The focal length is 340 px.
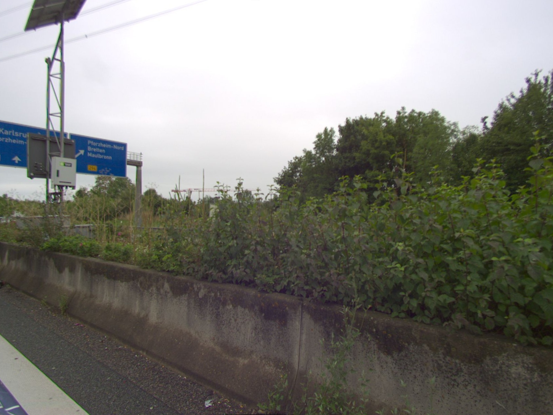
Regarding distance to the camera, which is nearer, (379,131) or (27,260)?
(27,260)

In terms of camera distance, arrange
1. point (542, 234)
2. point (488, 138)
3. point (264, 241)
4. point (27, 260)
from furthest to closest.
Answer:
1. point (488, 138)
2. point (27, 260)
3. point (264, 241)
4. point (542, 234)

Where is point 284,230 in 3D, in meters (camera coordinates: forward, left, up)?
(3.39, -0.07, -0.21)

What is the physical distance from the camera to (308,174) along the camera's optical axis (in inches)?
1425

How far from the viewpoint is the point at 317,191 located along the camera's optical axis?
35.1m

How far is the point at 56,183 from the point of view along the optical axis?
8.20 meters

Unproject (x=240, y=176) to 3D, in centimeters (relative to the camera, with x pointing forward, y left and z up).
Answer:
(373, 39, 33)

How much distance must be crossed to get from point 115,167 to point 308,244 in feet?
139

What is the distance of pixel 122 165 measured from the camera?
136 ft

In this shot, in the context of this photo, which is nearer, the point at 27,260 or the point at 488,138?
the point at 27,260

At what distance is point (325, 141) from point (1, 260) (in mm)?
30962

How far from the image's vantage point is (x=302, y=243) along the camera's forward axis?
3379 millimetres

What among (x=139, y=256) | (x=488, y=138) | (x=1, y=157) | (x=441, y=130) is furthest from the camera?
(x=1, y=157)

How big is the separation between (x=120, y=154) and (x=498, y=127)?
38.6 metres

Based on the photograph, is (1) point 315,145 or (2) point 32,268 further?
(1) point 315,145

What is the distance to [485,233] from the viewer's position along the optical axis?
202 cm

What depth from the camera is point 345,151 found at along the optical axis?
35085 mm

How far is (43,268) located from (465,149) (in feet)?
96.0

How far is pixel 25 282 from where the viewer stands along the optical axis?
20.5 feet

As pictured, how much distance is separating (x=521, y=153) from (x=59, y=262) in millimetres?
28557

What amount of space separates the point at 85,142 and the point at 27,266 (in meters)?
36.5

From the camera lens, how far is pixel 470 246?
88.2 inches

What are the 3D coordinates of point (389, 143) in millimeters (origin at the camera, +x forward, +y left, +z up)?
(31312, -10030, 5534)
